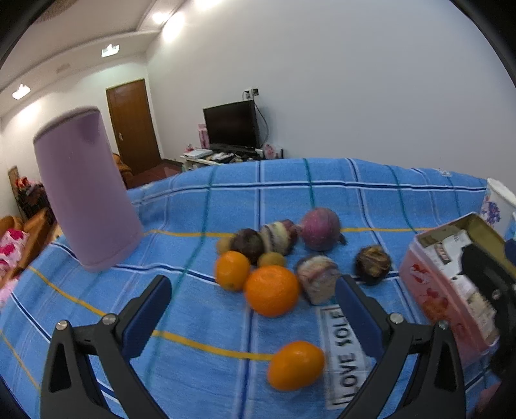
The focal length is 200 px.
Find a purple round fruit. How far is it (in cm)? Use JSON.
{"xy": [320, 229], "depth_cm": 20.2}
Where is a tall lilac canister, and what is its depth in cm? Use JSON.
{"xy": [85, 190], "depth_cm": 18.7}
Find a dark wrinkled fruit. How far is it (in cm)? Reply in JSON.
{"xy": [373, 264], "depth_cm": 16.6}
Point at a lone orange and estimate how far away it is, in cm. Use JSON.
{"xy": [296, 365], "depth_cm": 10.1}
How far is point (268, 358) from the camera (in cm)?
12.6
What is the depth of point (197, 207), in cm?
29.6
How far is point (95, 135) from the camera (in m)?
0.18
